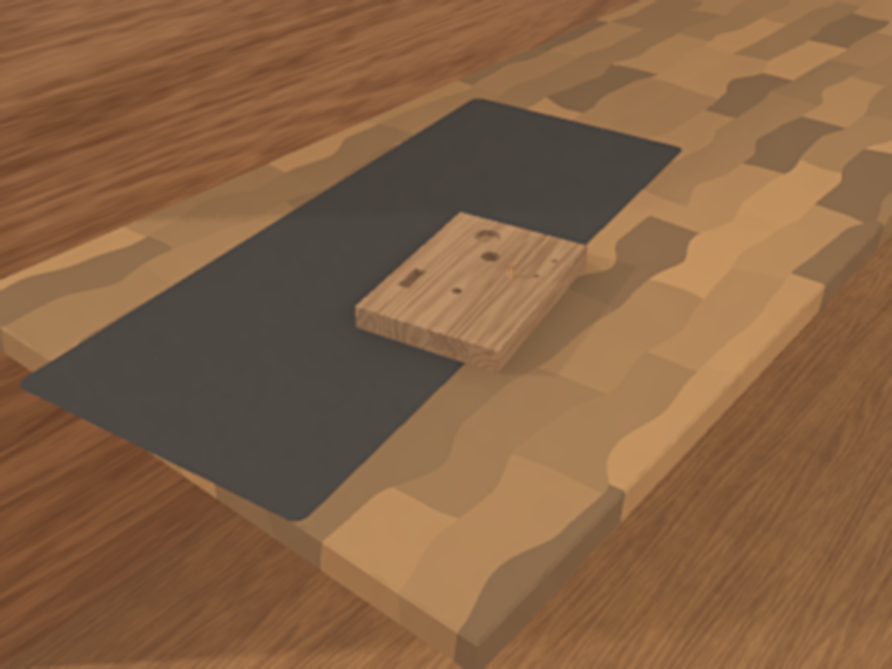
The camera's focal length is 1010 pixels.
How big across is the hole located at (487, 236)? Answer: ~23mm
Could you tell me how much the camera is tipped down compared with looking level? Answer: ~35 deg
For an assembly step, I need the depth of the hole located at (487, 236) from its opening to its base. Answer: ~6mm
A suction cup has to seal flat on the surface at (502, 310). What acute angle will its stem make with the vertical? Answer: ~0 deg
